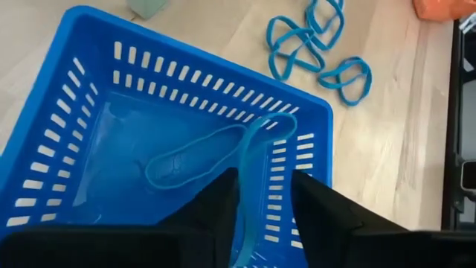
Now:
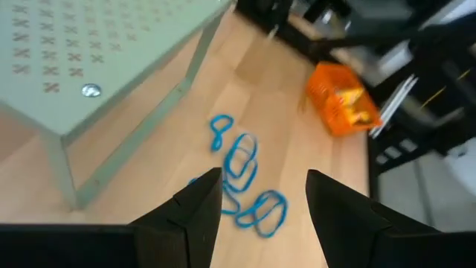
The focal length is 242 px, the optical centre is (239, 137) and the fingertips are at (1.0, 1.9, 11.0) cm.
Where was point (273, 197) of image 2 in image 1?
[357, 65]
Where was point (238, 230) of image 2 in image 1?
[321, 89]
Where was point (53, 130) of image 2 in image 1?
out of view
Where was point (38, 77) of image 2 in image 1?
out of view
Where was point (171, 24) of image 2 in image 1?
out of view
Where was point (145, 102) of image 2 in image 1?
out of view
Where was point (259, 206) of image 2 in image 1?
[343, 70]
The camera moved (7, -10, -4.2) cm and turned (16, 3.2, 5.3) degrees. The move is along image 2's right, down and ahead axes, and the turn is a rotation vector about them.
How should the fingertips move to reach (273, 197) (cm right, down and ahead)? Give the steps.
In image 1: (357, 65)
Lens distortion: small
Without the rotation = (357, 65) rotated by (-16, -3.2, -5.3) degrees = (332, 126)
Shift in y = 126 - 197 = -71 px
Pixels from centre = 126 - 137 = -11 px
Depth = (focal length * move down - pixels from centre * move ahead) / shift = (242 * (-10) - (-11) * (-4.2)) / (-71) = (-2420 - 46.2) / (-71) = -2466.2 / (-71) = 34.7 cm
Right of the camera = (x - centre x) * depth / focal length = (273 - 239) * 34.7 / 242 = 4.9 cm
Down from the camera = (y - centre y) * depth / focal length = (197 - 137) * 34.7 / 242 = 8.6 cm
Offset = (right, down, depth) - fingertips = (4.9, 8.6, 34.7) - (1.0, 1.9, 11.0) = (3.9, 6.7, 23.7) cm
If I closed now, would that point be between the fingertips? no
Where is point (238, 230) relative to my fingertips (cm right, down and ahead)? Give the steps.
In image 1: (321, 89)
Lens distortion: small
Without the rotation = (321, 89) rotated by (-16, -3.2, -5.3) degrees = (303, 151)
Shift in y = 151 - 230 = -79 px
Pixels from centre = 151 - 137 = 14 px
Depth = (focal length * move down - pixels from centre * move ahead) / shift = (242 * (-10) - 14 * (-4.2)) / (-79) = (-2420 - (-58.8)) / (-79) = -2361.2 / (-79) = 29.9 cm
Right of the camera = (x - centre x) * depth / focal length = (238 - 239) * 29.9 / 242 = -0.1 cm
Down from the camera = (y - centre y) * depth / focal length = (230 - 137) * 29.9 / 242 = 11.5 cm
Offset = (right, down, depth) - fingertips = (-0.1, 11.5, 29.9) - (1.0, 1.9, 11.0) = (-1.1, 9.6, 18.9) cm
If I closed now, would that point be between the fingertips? no
